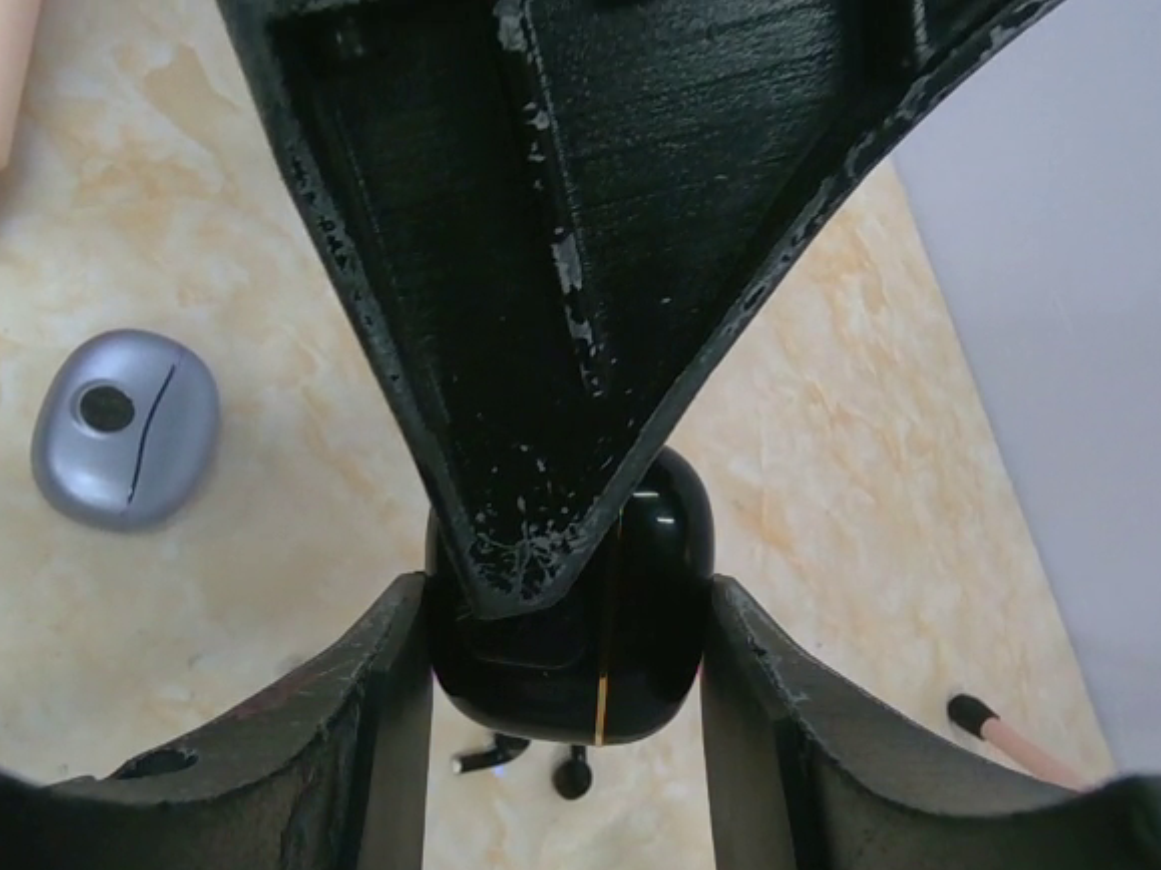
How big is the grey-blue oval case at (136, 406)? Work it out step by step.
Physical size ≈ 6.1 cm
Opposite edges: (92, 523), (162, 338)
Size in pixels = √((162 − 92)² + (523 − 338)²) = 198 px
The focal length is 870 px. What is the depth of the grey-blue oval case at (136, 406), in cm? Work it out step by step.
Distance = focal length × physical size ÷ size in pixels = 870 × 6.1 ÷ 198 = 26.8 cm
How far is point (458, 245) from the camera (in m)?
0.09
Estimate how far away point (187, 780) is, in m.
0.07
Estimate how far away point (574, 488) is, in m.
0.11
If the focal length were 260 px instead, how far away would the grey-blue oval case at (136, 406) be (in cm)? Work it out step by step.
Distance = focal length × physical size ÷ size in pixels = 260 × 6.1 ÷ 198 = 8.0 cm
